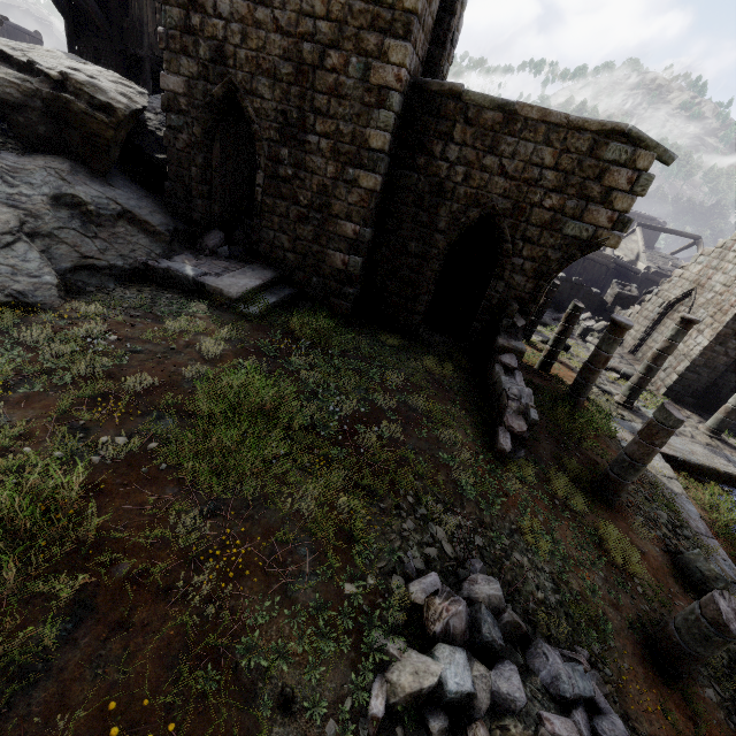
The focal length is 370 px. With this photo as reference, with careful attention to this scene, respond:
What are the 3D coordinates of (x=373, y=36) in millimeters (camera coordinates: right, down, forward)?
(108, -6941, 7699)

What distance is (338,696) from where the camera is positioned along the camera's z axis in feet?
11.2

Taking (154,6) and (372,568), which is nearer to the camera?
(372,568)

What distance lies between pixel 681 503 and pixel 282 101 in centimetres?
1447

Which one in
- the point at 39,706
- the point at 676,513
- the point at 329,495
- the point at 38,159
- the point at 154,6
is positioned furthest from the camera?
the point at 154,6

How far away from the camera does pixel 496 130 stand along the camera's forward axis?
873 centimetres

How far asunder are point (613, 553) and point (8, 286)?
38.5 ft

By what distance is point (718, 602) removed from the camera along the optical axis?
505 centimetres

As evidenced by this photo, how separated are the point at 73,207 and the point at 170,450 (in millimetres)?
7294

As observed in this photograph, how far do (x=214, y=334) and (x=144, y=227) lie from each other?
452 centimetres

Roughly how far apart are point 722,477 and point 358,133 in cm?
1493

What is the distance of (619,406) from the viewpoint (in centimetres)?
1455

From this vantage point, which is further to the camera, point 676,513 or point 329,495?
point 676,513

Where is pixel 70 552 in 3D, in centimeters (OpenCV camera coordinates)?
(-266, 165, 329)

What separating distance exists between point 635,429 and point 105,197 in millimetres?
17076

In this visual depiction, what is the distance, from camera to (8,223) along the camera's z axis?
6840mm

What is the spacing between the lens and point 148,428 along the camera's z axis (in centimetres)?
473

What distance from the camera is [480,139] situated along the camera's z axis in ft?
29.2

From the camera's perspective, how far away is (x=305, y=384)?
22.0 feet

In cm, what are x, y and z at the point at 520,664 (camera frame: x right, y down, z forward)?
(180, 349, 434)

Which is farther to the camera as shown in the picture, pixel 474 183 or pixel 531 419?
pixel 474 183

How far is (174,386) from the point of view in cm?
566

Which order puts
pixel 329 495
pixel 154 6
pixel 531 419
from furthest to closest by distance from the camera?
pixel 154 6
pixel 531 419
pixel 329 495
